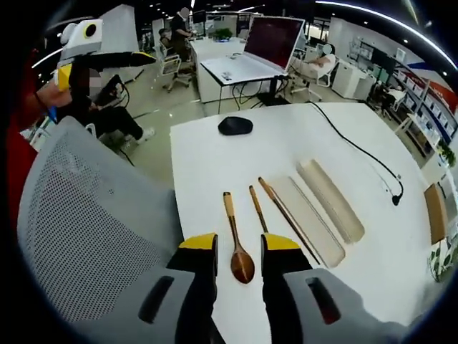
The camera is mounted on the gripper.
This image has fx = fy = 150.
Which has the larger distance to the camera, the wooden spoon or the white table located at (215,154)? The white table
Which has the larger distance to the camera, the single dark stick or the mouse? The mouse
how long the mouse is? ~4.0 inches
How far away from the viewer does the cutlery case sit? ~11.0 inches
